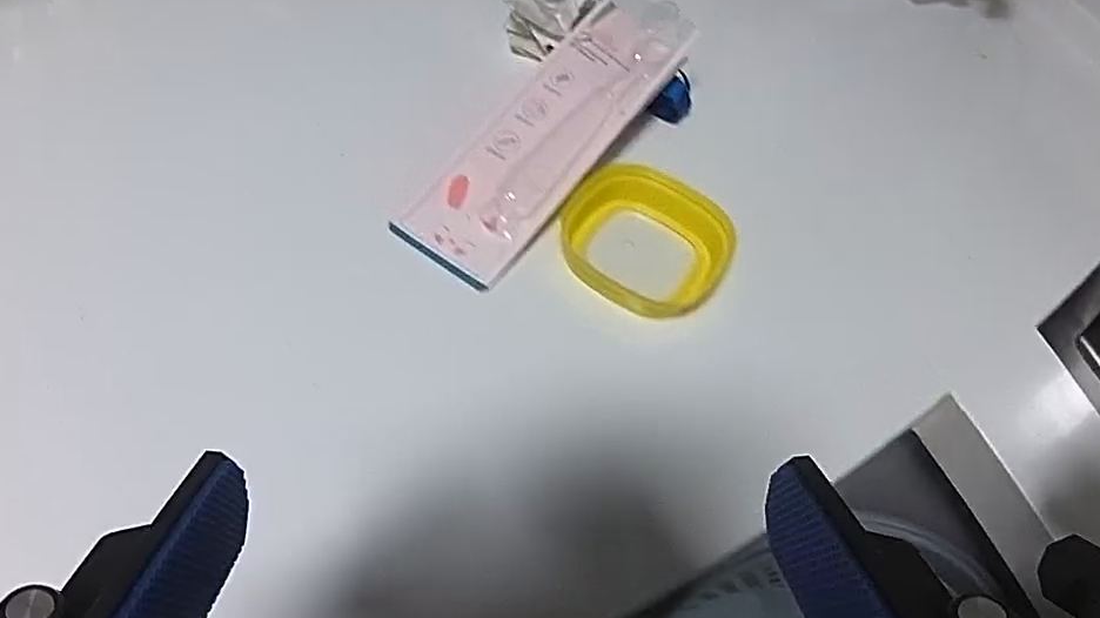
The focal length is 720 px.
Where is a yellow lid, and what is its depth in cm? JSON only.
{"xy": [622, 188], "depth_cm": 32.7}
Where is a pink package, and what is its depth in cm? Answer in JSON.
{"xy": [497, 194], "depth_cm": 31.2}
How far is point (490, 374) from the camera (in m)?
0.27
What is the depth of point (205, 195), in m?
0.31
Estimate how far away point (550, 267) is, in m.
0.30
